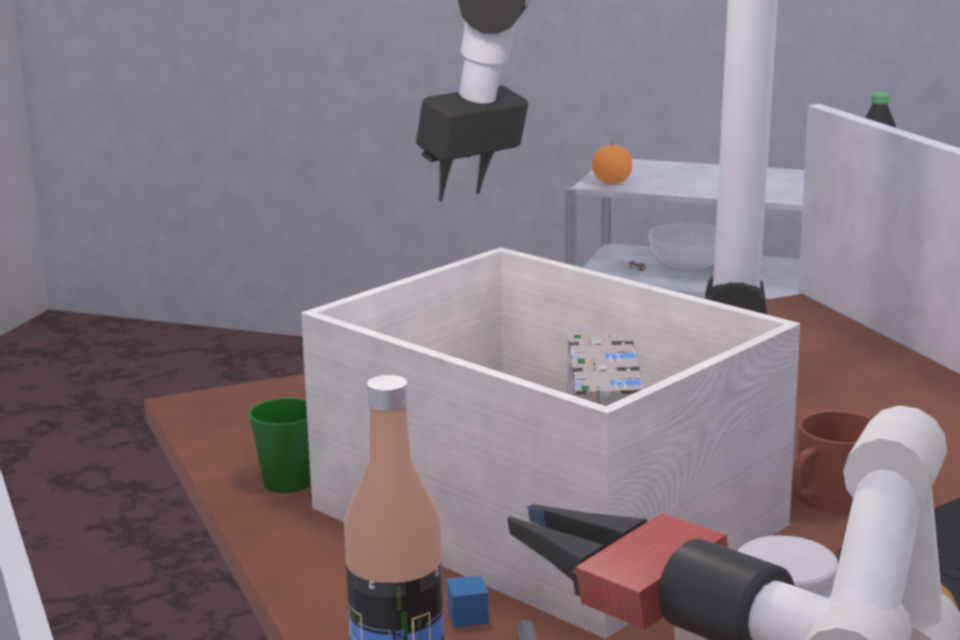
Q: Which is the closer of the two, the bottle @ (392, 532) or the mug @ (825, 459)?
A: The bottle
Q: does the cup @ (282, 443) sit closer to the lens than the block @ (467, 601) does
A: No
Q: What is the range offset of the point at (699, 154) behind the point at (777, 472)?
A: 2.38 metres
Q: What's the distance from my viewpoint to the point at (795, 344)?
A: 1.56 metres
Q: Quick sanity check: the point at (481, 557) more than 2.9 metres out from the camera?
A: No
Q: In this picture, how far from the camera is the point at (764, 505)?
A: 1.58 metres
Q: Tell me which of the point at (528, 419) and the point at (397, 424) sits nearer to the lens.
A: The point at (397, 424)
